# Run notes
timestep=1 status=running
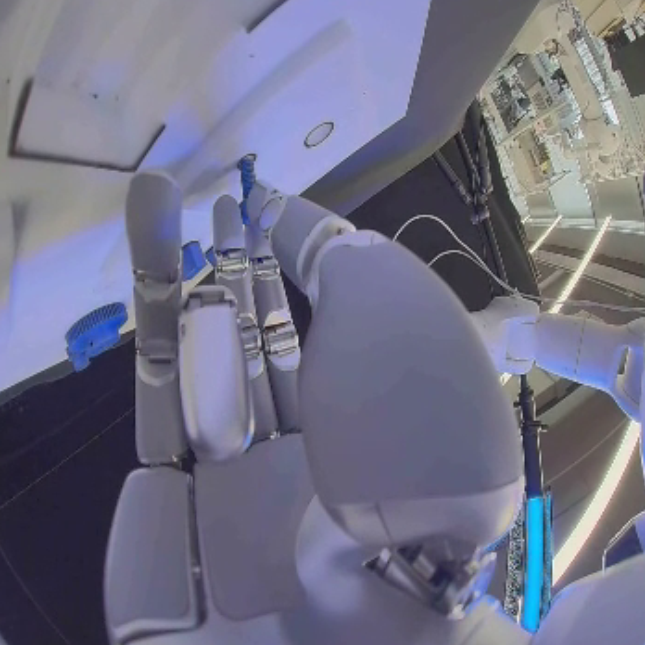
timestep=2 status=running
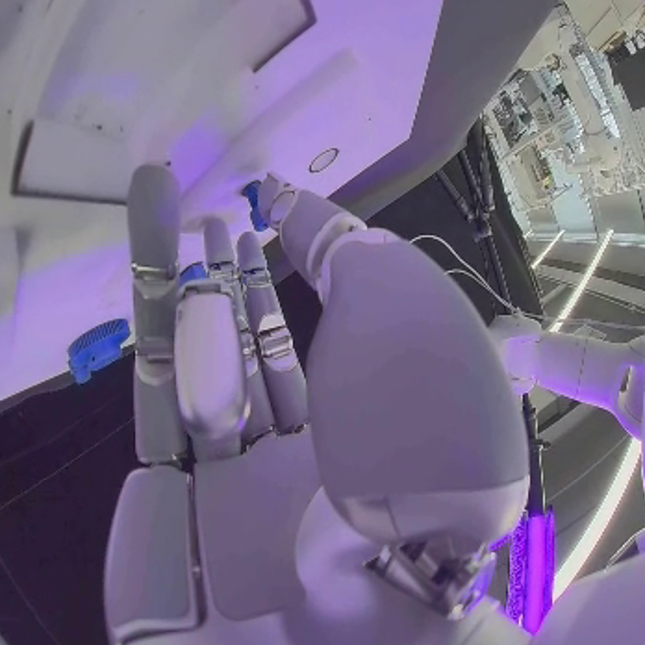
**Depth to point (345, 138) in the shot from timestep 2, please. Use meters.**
about 0.145 m

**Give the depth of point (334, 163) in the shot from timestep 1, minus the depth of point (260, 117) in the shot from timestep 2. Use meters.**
0.144 m

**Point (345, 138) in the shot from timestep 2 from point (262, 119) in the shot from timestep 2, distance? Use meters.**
about 0.080 m

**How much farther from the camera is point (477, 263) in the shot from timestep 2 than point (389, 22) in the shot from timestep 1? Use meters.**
0.548 m

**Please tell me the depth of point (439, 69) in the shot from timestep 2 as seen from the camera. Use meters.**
about 0.121 m

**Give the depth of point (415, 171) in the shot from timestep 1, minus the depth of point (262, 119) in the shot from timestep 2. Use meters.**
0.516 m

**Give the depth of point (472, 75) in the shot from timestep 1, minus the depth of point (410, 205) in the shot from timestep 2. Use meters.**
-0.437 m

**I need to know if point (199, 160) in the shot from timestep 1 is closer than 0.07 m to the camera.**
nope

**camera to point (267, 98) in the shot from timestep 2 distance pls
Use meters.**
about 0.075 m

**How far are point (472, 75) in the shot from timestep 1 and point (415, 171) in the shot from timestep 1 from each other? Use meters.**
about 0.435 m

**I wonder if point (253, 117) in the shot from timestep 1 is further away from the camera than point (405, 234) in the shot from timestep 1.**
nope

